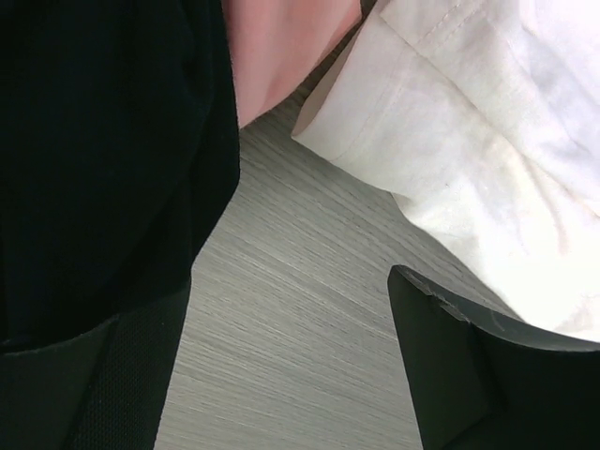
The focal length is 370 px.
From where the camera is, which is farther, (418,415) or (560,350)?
(418,415)

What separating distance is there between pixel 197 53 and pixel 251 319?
0.556 ft

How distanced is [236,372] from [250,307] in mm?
54

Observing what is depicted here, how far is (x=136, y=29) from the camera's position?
0.210ft

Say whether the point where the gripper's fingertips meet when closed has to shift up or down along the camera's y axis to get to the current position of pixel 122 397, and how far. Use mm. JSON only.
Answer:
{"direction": "down", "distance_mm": 24}

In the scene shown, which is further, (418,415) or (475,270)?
(475,270)

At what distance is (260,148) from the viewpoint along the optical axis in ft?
0.557

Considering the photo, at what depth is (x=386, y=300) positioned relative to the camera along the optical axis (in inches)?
9.01

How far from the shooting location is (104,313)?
8.9 cm

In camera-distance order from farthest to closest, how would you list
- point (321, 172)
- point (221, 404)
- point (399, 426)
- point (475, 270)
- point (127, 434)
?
point (399, 426)
point (221, 404)
point (475, 270)
point (321, 172)
point (127, 434)

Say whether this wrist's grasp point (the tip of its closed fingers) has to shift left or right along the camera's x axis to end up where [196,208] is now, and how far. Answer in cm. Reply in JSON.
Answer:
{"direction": "left", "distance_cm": 2.4}

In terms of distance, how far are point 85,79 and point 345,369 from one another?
0.236 meters

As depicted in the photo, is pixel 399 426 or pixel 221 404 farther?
pixel 399 426

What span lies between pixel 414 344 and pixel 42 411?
10.0cm

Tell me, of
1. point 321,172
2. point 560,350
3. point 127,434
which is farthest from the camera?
point 321,172

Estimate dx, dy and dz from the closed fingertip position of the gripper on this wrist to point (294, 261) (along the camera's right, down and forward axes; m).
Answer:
(0.000, 0.000, 0.054)

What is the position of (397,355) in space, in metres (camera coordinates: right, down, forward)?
(0.067, 0.090, 0.255)

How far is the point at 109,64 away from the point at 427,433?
12.5 cm

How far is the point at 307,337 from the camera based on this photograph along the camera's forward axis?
232 millimetres

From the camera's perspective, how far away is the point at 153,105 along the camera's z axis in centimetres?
6.9

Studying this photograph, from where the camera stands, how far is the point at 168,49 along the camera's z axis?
6.7 centimetres

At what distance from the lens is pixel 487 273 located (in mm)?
226

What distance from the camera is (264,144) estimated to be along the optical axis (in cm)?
16.9

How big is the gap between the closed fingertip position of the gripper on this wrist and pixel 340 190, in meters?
0.058

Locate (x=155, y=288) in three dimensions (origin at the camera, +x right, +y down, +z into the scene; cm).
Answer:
(-3.7, 1.6, 9.4)

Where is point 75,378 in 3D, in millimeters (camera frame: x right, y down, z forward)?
(-44, 29, 70)
